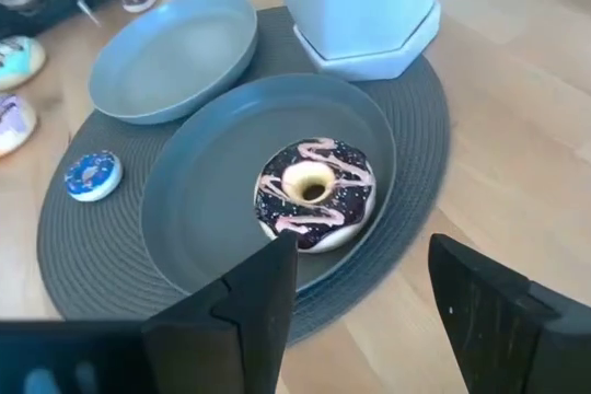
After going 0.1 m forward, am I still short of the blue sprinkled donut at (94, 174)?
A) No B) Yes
B)
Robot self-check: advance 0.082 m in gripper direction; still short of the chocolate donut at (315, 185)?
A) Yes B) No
A)
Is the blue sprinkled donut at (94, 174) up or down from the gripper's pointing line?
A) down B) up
A)
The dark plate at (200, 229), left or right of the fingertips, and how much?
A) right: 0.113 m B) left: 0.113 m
B)
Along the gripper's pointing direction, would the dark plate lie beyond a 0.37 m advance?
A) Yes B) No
B)
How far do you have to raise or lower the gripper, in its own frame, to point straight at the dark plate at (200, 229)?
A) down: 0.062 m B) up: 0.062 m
A)
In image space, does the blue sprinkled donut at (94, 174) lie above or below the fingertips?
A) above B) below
A)
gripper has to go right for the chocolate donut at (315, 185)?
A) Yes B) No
B)
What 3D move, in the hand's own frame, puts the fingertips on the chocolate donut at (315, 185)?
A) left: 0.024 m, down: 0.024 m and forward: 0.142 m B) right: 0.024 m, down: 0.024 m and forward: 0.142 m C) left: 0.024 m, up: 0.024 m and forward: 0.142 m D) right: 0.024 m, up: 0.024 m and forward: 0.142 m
A)
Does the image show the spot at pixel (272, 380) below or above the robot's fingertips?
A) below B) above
A)
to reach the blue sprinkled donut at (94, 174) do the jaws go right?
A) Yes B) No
B)
